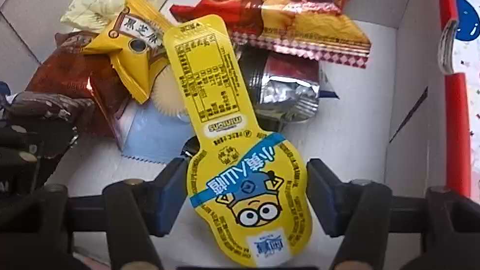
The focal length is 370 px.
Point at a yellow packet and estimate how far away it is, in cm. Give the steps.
Position in the image: (132, 41)
Edges: (109, 24), (163, 68)
Apparent span = sqrt((163 - 109)^2 + (68 - 24)^2) = 70 px
True span: about 4.5 cm
Distance from the camera = focal length * true span / apparent span = 370 * 4.5 / 70 = 23.8 cm
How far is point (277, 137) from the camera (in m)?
0.139
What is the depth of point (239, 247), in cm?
13.2
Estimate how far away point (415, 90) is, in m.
0.185
